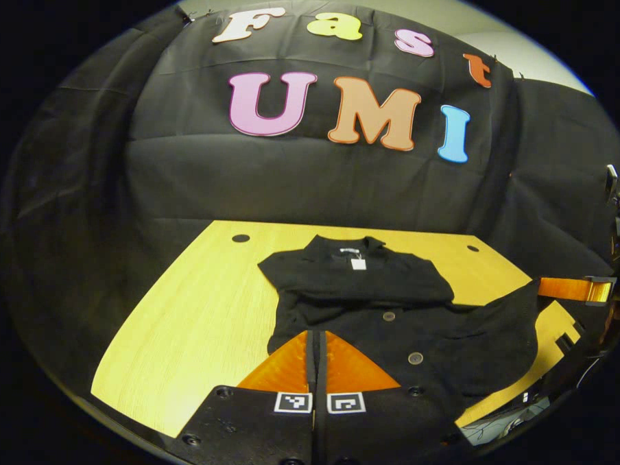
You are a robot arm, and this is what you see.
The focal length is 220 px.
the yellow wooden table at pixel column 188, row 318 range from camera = 0.283m
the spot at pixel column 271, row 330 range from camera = 0.287m
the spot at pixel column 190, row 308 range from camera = 0.307m
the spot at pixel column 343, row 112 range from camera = 0.610m
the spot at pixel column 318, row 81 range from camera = 0.563m
